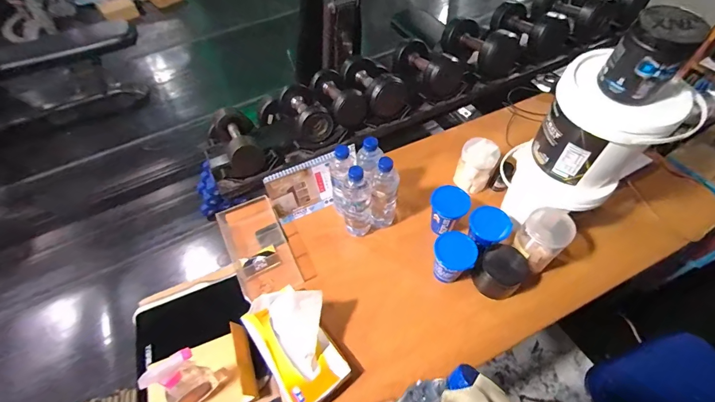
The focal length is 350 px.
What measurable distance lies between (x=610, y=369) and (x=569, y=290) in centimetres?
43.7

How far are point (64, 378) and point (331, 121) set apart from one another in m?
1.747

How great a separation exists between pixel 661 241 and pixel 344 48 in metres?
1.313

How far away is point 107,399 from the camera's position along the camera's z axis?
1478mm

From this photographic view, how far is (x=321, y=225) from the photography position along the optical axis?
3.066 ft

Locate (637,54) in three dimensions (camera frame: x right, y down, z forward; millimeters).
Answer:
(414, -217, 514)

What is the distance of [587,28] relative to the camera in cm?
128.4

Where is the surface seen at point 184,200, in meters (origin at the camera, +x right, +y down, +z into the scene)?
(-1.053, -0.001, 2.121)

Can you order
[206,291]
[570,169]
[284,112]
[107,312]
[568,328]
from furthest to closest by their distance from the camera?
[107,312]
[568,328]
[284,112]
[206,291]
[570,169]

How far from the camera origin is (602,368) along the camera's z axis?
1.031 metres

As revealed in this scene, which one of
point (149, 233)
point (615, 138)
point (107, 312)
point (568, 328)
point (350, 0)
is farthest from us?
point (149, 233)

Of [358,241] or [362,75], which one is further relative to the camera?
[362,75]

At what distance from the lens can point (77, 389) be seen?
155.5cm

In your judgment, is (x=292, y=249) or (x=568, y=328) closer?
(x=292, y=249)

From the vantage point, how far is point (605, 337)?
1423 mm

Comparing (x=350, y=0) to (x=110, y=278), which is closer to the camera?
(x=350, y=0)

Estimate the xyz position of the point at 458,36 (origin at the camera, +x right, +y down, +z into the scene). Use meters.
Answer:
(0.369, -0.600, 1.267)

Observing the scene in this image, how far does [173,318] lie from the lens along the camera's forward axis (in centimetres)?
85.4

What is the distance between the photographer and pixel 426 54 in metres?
1.209

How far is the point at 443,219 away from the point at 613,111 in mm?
387

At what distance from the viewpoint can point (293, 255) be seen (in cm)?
87.3

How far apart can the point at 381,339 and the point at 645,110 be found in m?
0.643

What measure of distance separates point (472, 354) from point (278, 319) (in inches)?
16.29
